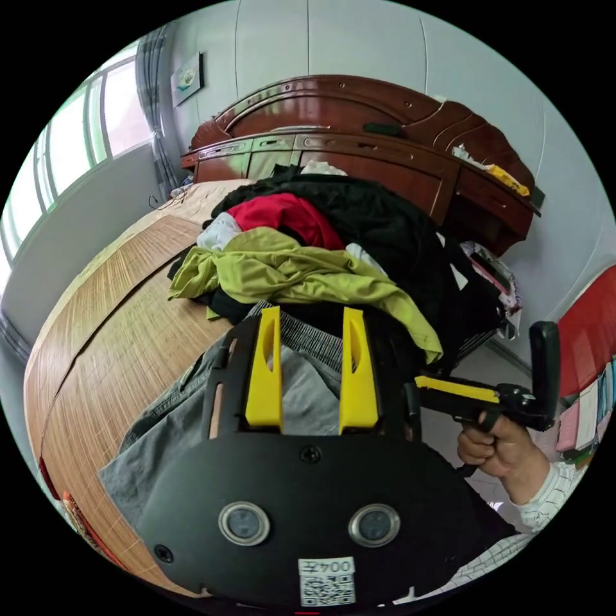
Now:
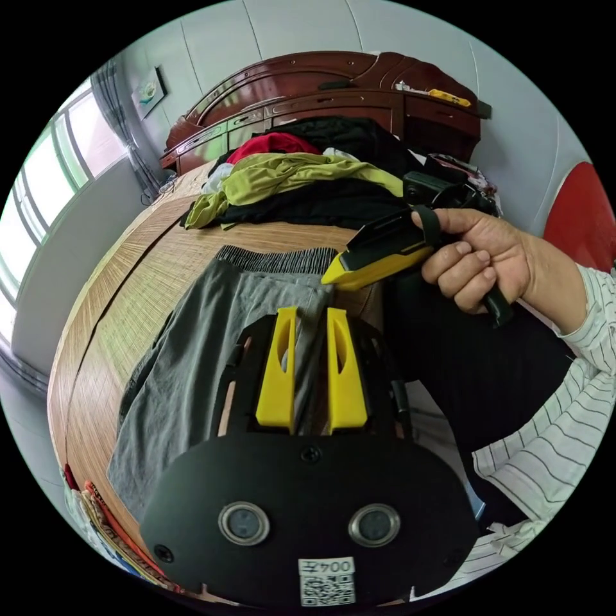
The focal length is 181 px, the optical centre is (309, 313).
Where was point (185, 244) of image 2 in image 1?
[167, 315]
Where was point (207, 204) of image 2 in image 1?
[196, 271]
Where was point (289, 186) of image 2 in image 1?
[291, 298]
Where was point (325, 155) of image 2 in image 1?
[348, 254]
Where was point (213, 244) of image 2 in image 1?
[194, 339]
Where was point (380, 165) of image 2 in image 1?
[411, 290]
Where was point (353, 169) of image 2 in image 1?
[376, 297]
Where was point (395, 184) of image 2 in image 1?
[421, 329]
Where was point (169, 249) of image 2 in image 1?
[151, 311]
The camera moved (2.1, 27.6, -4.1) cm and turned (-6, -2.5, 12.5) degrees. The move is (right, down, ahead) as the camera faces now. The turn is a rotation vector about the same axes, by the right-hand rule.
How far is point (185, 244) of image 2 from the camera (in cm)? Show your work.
Same point in image 1: (167, 315)
Lens distortion: too large to triangulate
Estimated depth ≈ 49.6 cm
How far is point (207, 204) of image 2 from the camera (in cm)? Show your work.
Same point in image 1: (196, 271)
Lens distortion: too large to triangulate
Estimated depth ≈ 50.6 cm
